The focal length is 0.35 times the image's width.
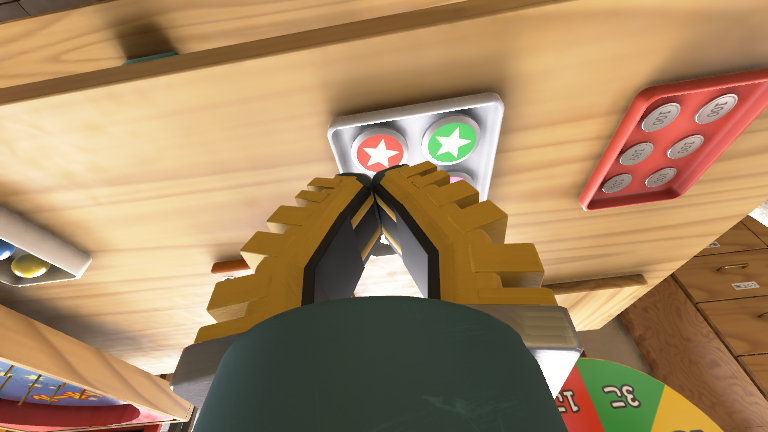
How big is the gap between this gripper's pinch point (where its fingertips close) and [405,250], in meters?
0.02

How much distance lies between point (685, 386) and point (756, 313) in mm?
418

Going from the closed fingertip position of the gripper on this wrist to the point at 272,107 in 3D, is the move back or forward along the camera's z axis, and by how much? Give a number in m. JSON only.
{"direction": "forward", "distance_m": 0.076}

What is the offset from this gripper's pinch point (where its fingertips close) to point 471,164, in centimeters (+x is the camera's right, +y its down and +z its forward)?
(7.5, -4.2, 12.2)

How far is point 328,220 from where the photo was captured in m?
0.09

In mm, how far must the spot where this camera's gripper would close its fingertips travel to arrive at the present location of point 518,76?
145

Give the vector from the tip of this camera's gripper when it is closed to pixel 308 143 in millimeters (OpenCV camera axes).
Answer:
(-55, -54, 100)

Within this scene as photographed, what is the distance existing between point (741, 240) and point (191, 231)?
2078 millimetres

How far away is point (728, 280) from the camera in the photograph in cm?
120.8

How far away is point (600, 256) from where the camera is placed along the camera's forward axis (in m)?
0.38

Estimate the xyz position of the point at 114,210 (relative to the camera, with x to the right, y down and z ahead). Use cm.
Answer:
(-24.4, -0.5, 26.1)

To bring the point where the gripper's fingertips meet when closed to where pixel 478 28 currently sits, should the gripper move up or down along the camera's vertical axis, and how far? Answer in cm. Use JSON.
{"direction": "up", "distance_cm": 10.7}

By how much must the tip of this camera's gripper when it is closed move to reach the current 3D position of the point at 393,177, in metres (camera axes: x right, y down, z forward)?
(0.006, -0.013, -0.012)

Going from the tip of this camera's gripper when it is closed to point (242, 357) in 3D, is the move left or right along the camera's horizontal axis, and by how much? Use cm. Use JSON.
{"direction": "left", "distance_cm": 2.0}

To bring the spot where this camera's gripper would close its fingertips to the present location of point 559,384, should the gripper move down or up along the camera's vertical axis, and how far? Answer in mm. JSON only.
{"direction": "down", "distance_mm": 35}

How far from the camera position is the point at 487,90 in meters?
0.19

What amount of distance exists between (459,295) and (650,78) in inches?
9.29

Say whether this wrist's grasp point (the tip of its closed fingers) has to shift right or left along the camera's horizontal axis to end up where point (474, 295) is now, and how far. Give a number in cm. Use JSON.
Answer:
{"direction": "right", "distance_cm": 2.2}

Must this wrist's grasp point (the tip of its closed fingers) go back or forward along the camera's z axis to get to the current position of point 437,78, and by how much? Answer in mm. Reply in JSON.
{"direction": "forward", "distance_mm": 68}

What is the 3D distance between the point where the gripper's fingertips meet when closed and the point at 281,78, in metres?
0.12
